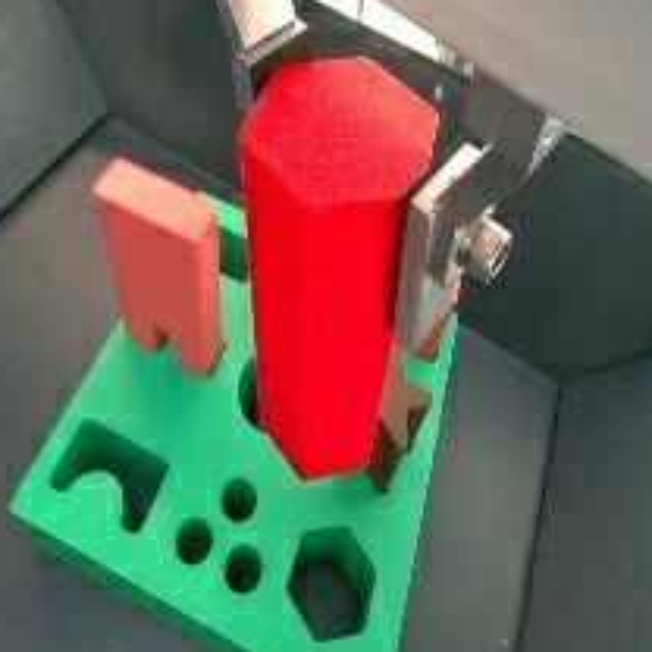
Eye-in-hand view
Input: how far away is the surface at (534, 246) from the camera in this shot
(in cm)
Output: ~39.5 centimeters.
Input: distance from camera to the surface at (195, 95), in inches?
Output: ~18.5 inches.
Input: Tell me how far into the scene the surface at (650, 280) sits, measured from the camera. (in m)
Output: ~0.368 meters.
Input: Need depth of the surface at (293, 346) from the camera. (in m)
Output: ~0.147 meters.
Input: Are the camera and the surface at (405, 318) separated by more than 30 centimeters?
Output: No.
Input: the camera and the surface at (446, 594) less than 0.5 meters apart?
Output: Yes.
